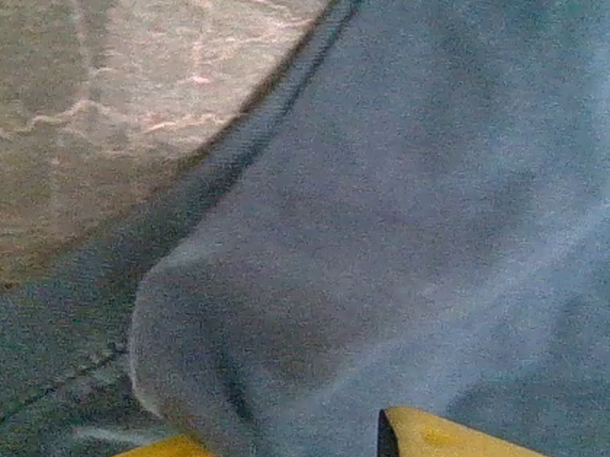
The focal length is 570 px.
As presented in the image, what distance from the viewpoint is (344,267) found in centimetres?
10.8

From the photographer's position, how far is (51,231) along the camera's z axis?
0.086 metres

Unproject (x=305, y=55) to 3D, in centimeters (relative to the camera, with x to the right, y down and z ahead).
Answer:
(0.0, -2.9, 9.5)

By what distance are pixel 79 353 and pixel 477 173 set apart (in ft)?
0.263

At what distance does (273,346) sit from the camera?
10.5 centimetres

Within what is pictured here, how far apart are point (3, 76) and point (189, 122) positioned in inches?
1.06

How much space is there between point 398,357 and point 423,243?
2.5cm

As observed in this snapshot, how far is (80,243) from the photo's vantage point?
0.291ft

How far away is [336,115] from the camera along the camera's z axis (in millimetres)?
100

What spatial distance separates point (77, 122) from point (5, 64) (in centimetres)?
1.2

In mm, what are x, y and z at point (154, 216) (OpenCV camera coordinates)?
(-24, -2, 91)

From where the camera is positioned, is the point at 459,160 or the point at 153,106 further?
the point at 459,160

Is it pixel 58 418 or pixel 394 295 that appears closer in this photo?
pixel 58 418

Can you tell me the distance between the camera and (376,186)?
10.7 centimetres

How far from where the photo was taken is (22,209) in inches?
3.28

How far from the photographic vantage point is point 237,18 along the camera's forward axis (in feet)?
0.291

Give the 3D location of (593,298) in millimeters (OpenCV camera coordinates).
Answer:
(73, 18, 146)

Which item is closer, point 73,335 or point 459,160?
point 73,335

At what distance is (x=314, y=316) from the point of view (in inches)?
4.21

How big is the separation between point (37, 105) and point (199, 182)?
0.027m
